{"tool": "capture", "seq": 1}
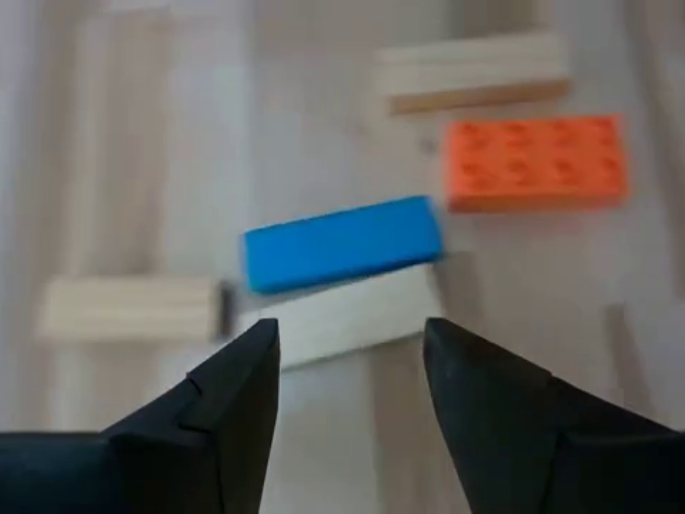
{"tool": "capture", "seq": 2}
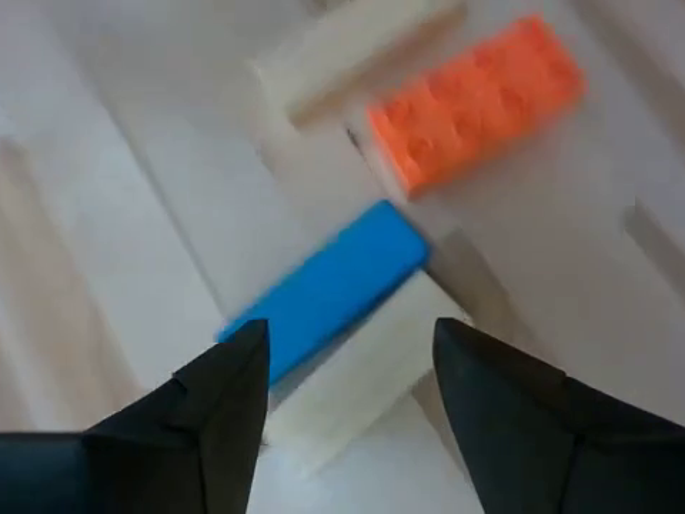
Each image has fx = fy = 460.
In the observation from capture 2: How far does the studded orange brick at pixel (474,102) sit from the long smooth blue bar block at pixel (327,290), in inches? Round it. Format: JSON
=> {"answer_in": 3}
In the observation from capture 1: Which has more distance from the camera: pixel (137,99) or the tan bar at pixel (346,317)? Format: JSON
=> {"answer": "pixel (137,99)"}
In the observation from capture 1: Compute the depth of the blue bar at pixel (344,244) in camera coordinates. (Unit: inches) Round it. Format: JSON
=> {"answer_in": 7}
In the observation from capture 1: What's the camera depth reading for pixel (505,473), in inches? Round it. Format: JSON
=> {"answer_in": 3}
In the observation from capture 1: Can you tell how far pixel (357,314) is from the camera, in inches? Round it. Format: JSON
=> {"answer_in": 7}
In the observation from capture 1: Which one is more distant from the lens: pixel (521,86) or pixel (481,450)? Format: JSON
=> {"answer": "pixel (521,86)"}
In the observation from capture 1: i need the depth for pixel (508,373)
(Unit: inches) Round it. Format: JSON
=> {"answer_in": 3}
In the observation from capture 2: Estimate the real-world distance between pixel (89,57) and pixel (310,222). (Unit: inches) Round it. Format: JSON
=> {"answer_in": 5}
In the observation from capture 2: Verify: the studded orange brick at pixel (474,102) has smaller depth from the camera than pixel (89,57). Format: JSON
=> {"answer": true}
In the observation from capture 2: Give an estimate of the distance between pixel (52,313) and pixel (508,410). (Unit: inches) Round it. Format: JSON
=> {"answer_in": 7}
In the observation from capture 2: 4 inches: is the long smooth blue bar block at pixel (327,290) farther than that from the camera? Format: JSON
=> {"answer": true}
